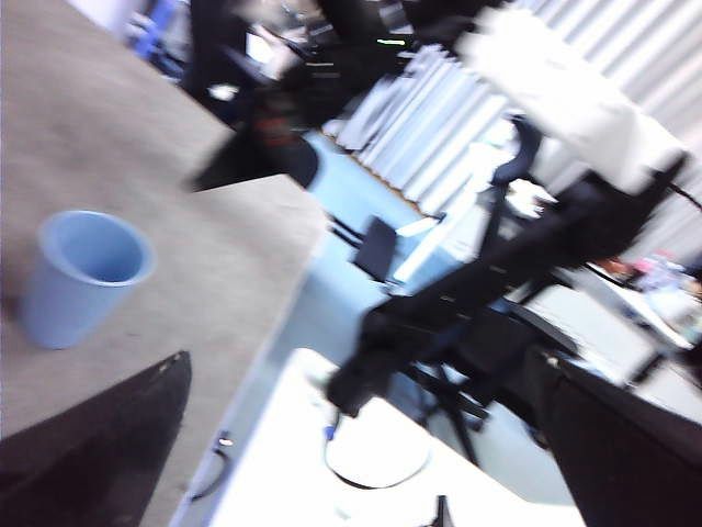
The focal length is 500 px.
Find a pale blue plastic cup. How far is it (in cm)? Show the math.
Position in the image: (93, 258)
Endpoints: (20, 324), (123, 222)
Size in the image = sqrt((123 - 20)^2 + (324 - 222)^2) = 145 px
Physical size ≈ 12.4 cm
Depth = focal length * physical size / size in the image = 500 * 12.4 / 145 = 42.8 cm
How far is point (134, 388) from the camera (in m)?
0.106
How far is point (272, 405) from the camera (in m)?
0.559
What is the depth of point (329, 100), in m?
0.389
